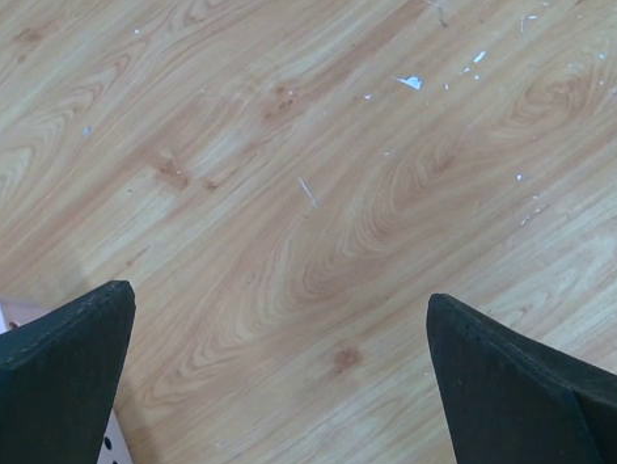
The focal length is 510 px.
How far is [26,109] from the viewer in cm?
38.3

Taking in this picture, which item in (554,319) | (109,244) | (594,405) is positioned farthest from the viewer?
(109,244)

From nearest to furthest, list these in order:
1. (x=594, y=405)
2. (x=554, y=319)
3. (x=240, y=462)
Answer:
1. (x=594, y=405)
2. (x=554, y=319)
3. (x=240, y=462)

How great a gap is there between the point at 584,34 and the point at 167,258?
0.289m

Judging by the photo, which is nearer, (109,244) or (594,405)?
(594,405)

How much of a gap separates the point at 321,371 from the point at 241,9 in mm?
251

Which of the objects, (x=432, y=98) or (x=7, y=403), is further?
(x=432, y=98)

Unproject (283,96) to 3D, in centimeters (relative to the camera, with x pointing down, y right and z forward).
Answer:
(-9.0, -1.7, 33.9)

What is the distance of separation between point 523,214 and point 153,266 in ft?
0.756

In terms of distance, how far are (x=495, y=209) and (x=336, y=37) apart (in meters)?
0.151

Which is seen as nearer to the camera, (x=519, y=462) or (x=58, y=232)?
(x=519, y=462)

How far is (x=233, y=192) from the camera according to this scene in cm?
33.4

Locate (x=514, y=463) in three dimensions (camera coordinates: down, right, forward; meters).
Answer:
(0.042, 0.037, 0.093)

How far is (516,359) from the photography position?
0.311 feet

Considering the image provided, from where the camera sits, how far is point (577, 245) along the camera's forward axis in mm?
286

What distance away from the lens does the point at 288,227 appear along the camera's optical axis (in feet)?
1.056

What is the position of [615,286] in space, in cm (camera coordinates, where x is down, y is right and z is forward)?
(2.9, 16.2, 27.8)

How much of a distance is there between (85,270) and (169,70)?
0.506 ft

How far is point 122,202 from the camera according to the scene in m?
0.350

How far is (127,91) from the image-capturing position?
1.202ft

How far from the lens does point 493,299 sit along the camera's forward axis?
0.290 meters

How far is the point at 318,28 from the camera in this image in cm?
34.3
